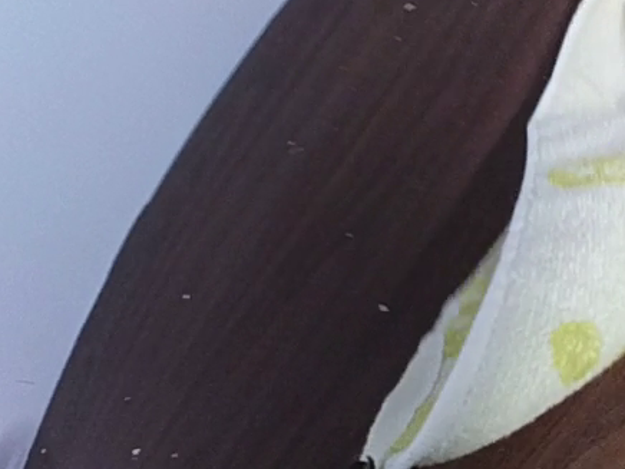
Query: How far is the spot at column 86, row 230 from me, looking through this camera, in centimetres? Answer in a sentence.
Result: The estimated depth of the spot at column 86, row 230 from the camera is 44.1 centimetres.
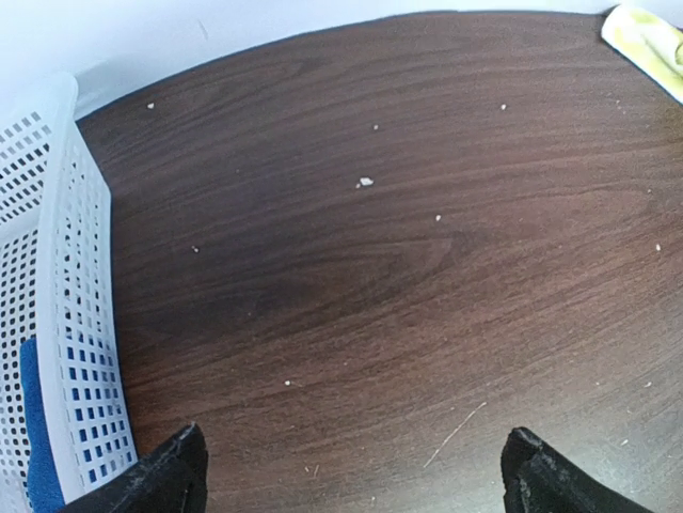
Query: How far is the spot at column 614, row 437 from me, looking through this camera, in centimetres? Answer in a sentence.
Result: The estimated depth of the spot at column 614, row 437 from the camera is 19.1 centimetres.
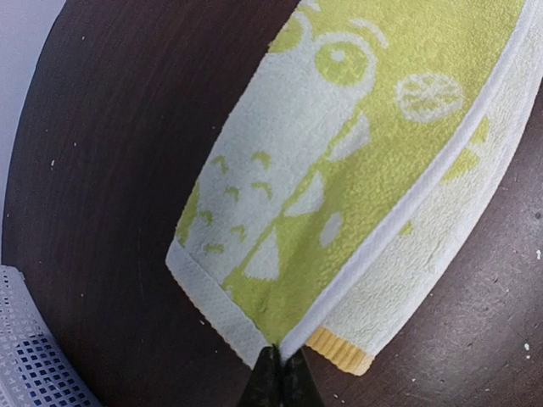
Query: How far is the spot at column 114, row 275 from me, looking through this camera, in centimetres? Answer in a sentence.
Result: The estimated depth of the spot at column 114, row 275 from the camera is 19.9 centimetres.
